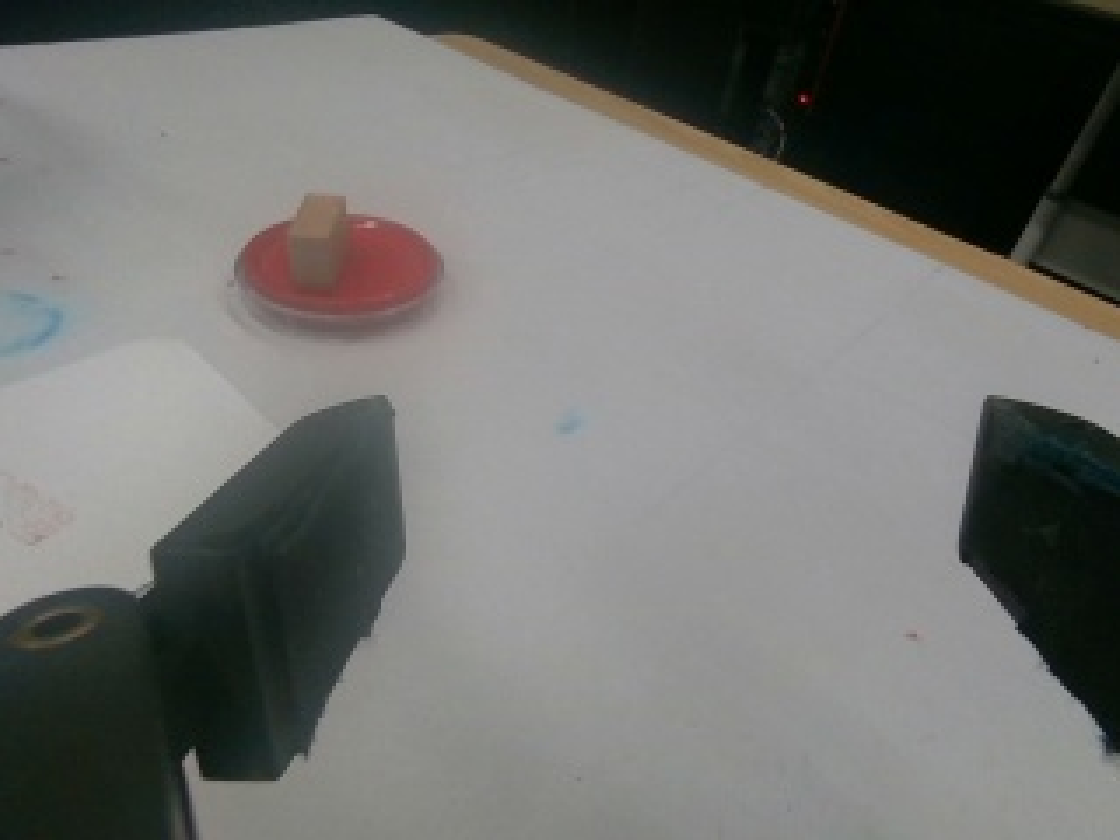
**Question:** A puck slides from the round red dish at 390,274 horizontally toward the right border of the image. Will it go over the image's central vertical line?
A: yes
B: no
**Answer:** A

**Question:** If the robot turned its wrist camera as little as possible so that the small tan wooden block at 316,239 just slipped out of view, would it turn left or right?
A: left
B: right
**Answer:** B

